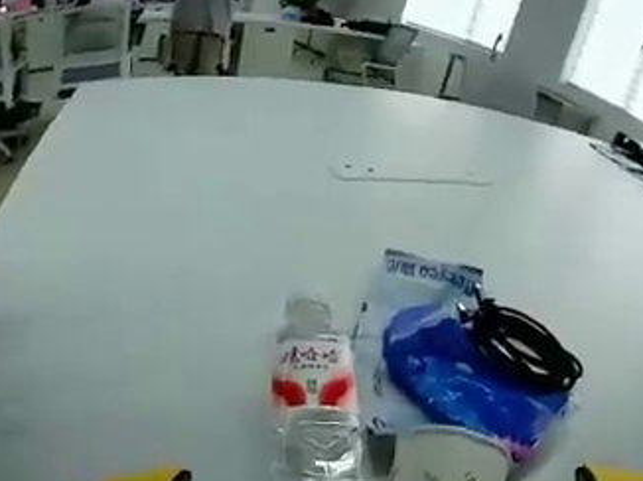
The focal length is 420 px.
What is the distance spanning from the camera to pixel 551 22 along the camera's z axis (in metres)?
2.436

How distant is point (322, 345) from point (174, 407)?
0.354 feet

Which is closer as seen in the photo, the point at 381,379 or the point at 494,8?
the point at 381,379

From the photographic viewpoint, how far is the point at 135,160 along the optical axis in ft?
1.736

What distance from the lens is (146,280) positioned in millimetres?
340

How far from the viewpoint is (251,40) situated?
9.221 ft

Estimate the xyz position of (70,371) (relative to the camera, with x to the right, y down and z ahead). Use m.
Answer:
(-0.182, 0.085, 0.249)

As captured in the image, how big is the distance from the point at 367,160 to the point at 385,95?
0.516 m

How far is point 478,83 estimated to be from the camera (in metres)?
1.720

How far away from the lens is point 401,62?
122.06 inches

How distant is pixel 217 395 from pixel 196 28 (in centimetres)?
268.0

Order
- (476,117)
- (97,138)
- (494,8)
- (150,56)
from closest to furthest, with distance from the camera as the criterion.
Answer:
1. (97,138)
2. (476,117)
3. (150,56)
4. (494,8)

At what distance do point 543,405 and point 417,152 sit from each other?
21.33 inches

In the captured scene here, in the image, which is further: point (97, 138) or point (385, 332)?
point (97, 138)

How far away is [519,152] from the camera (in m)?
0.912

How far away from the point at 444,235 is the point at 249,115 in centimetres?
44.1

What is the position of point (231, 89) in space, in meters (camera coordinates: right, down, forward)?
(-0.205, -0.335, 0.876)

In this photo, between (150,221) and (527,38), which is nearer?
(150,221)

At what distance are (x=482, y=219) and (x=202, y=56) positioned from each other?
2.542m

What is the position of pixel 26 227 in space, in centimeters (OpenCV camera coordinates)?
(-32.4, -2.5, 37.5)

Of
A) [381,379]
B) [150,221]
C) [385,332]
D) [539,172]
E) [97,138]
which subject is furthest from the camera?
[539,172]

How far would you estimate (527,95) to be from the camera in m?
1.735

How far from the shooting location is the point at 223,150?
58.9 cm
